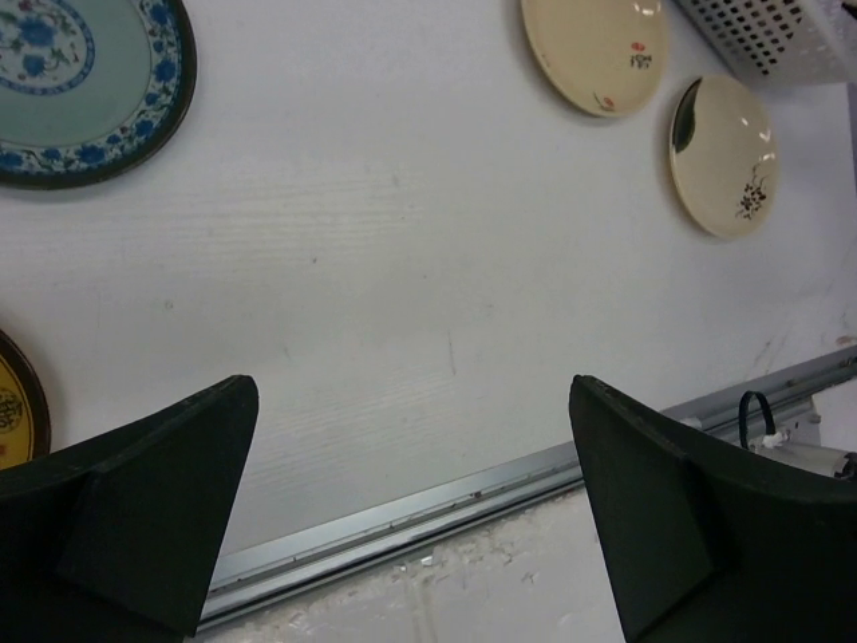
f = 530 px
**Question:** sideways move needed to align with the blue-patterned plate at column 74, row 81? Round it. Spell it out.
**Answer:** left by eighteen centimetres

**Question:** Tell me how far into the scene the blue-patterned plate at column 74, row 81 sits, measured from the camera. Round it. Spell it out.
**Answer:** twenty-six centimetres

